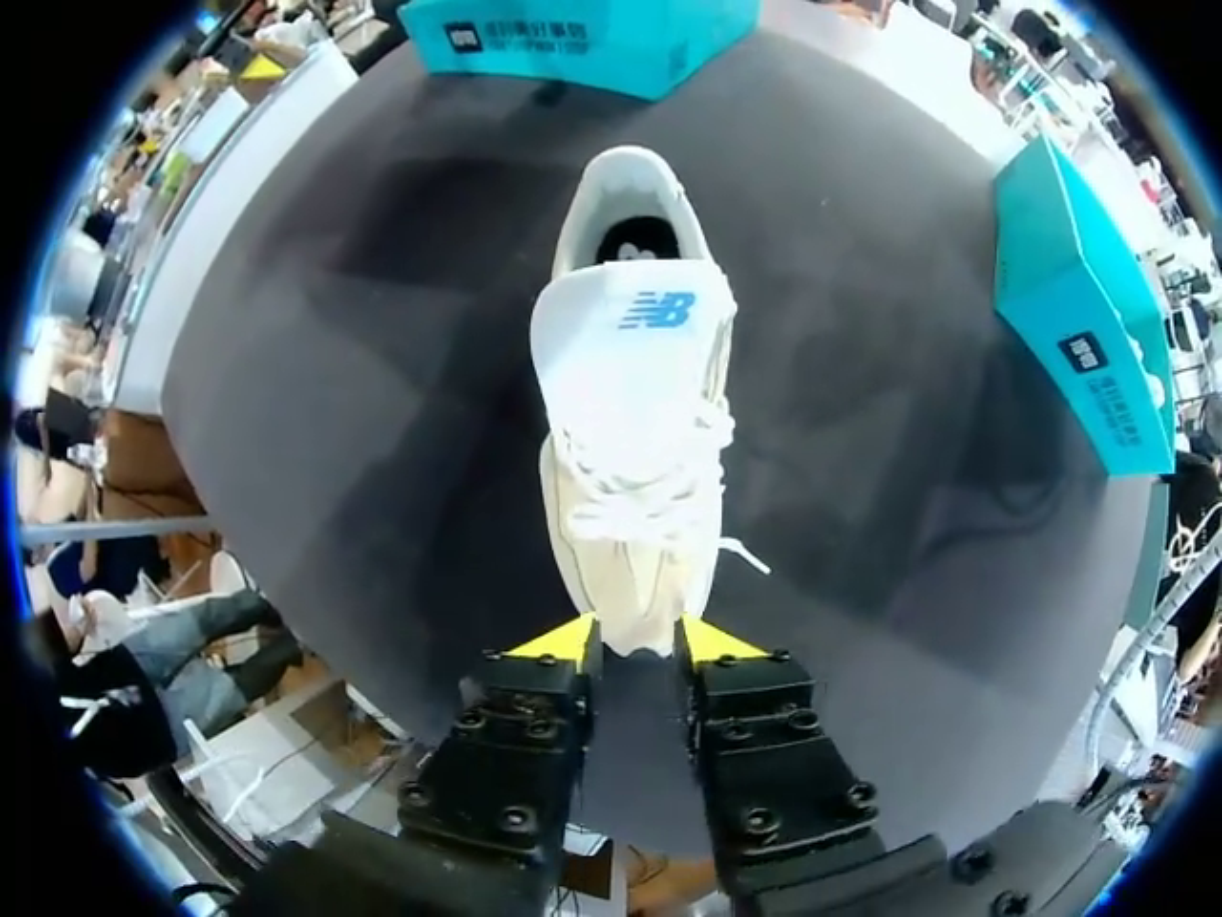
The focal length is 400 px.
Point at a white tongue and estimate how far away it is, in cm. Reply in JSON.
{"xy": [621, 329], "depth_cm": 13.2}
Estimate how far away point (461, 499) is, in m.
0.269
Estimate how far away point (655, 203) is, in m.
0.181
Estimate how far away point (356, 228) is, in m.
0.280
